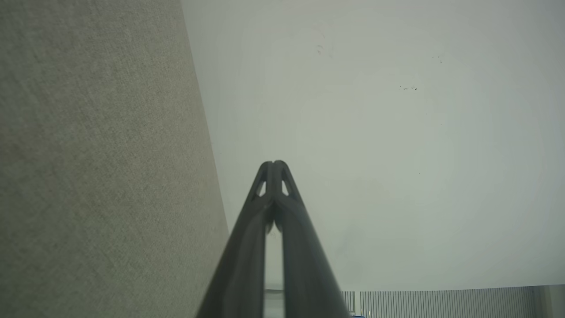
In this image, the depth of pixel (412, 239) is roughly 36.0 in.
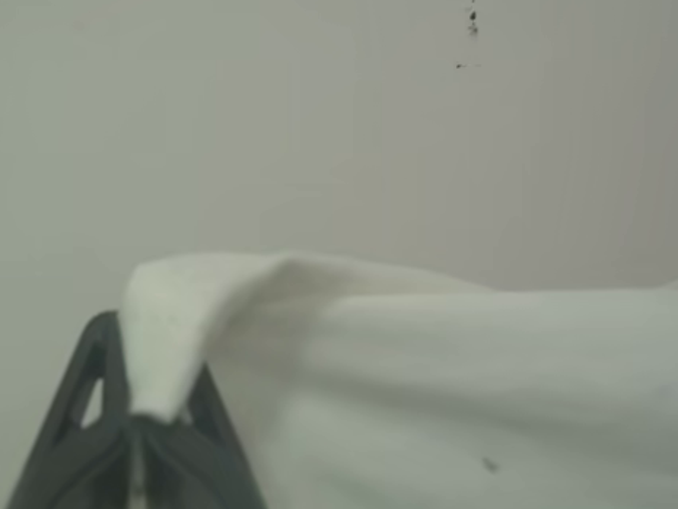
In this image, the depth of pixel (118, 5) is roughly 15.2 in.
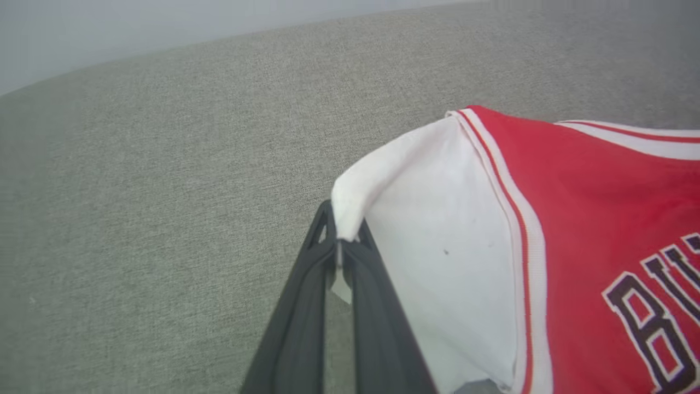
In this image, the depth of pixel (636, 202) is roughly 6.3 in.
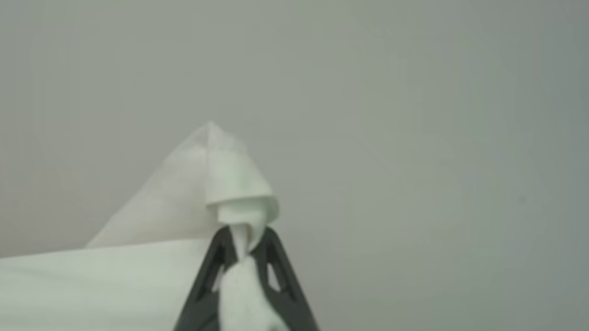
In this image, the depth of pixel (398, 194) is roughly 13.1 in.
